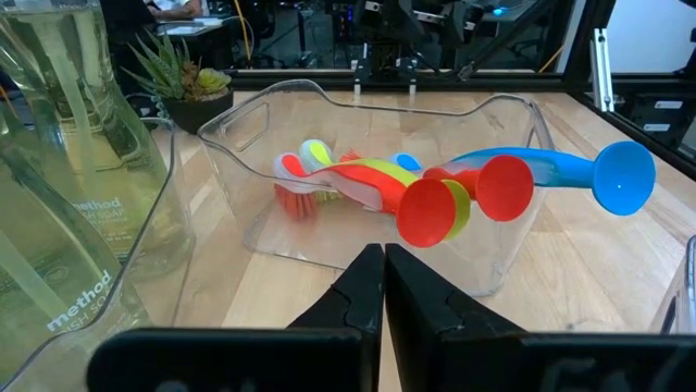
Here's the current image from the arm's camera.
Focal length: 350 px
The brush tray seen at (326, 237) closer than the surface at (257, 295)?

No.

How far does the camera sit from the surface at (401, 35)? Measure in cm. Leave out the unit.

48.4

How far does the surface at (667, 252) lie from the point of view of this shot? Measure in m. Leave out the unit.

0.300

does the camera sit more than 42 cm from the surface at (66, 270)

No.

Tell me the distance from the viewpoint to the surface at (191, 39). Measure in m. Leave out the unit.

1.789

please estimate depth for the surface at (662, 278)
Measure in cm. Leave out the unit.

27.5

